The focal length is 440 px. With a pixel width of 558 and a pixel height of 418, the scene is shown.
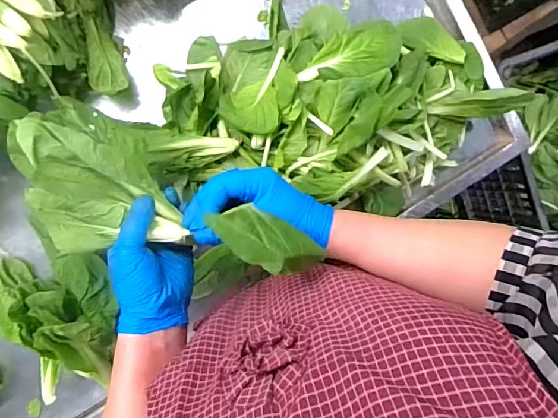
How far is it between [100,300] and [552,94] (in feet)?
3.415

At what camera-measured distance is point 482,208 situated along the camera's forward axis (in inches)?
42.93

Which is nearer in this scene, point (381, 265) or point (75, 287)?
point (381, 265)

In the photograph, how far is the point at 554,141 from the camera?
1022mm

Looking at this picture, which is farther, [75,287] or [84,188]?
[75,287]

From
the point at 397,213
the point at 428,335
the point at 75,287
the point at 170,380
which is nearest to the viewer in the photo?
the point at 428,335

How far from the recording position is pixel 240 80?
56.6cm

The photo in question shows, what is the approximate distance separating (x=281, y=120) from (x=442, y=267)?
0.854 ft

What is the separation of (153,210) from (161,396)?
169mm

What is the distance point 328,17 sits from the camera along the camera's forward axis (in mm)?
575

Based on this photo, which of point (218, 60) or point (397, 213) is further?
point (397, 213)

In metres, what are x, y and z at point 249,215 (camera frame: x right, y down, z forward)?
(-0.024, 0.006, 0.358)

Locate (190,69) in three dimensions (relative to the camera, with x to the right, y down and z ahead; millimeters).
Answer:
(-113, -178, 560)

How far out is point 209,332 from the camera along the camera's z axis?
1.289ft

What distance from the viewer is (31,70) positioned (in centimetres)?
48.1

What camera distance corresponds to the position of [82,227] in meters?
0.441

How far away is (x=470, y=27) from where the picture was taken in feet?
1.948

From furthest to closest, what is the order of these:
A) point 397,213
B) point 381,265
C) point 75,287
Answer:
point 397,213
point 75,287
point 381,265

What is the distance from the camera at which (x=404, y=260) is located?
39.7 cm

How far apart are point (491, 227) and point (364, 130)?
189mm

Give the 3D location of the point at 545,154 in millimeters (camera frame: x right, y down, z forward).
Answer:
(626, -128, 1030)

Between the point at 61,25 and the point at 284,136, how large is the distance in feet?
0.910

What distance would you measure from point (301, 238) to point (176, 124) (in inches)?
10.92
